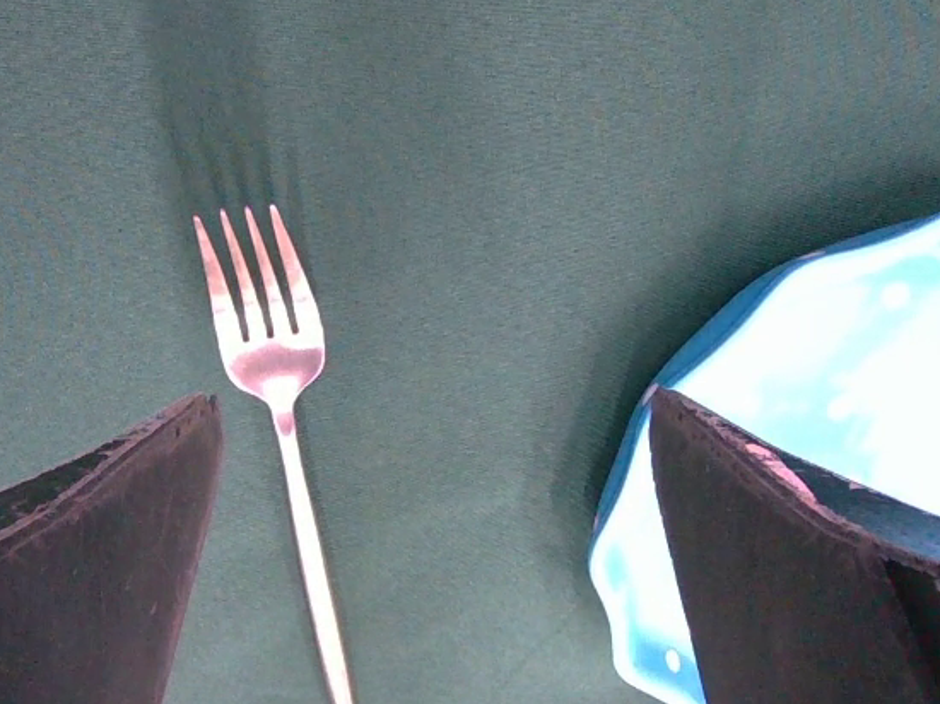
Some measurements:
If this photo were printed on thin paper and viewed from the front, which side would the fork at (272, 357) be on, right or left?
A: left B: right
Answer:
A
Turned upside down by a half turn, would the image show the plate at (930, 356) in its right half?
A: no B: yes
Answer:
A
